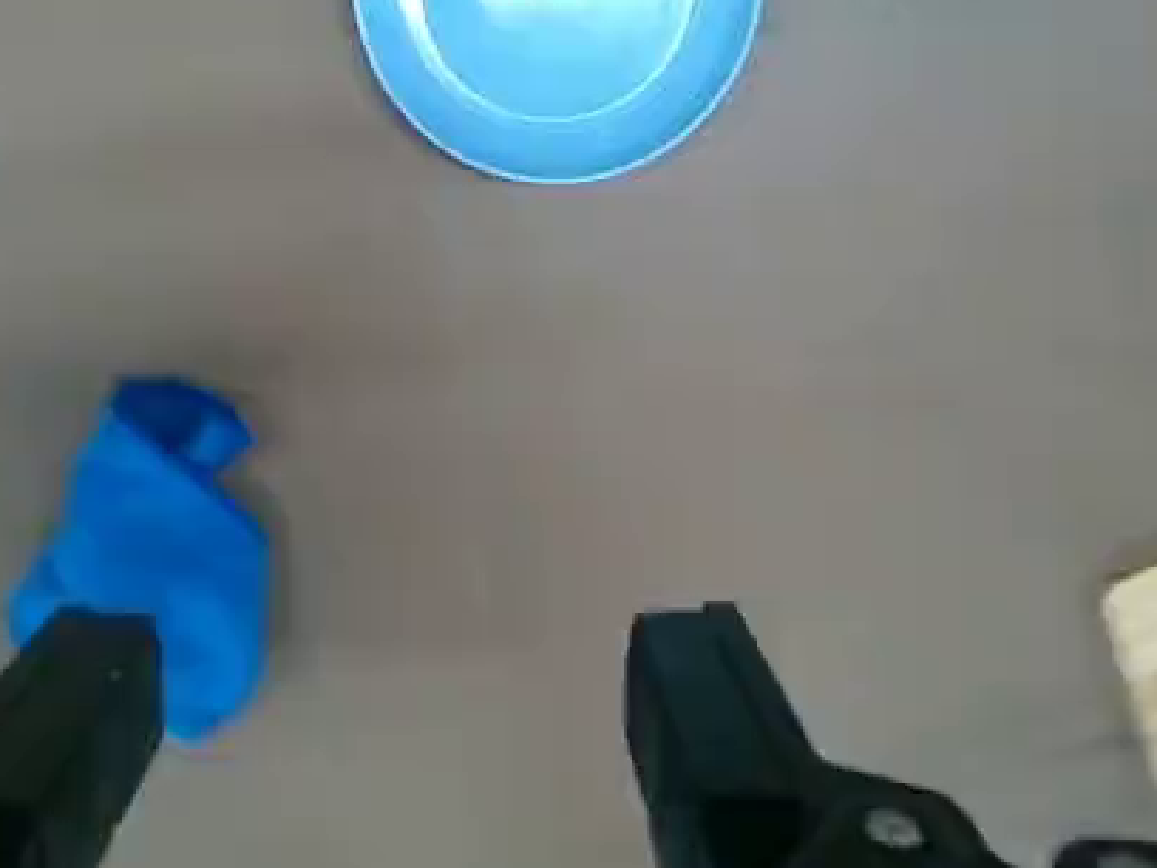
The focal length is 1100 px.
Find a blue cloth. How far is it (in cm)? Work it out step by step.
Position in the image: (151, 540)
Edge pixels: (67, 505), (264, 600)
Span in pixels = sqrt((264 - 67)**2 + (600 - 505)**2) = 219 px
Physical span ~ 11.3 cm
Depth = focal length * physical span / span in pixels = 1100 * 11.3 / 219 = 56.8 cm
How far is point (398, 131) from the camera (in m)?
0.562
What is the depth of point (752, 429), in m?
0.602
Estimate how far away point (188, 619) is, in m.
0.573
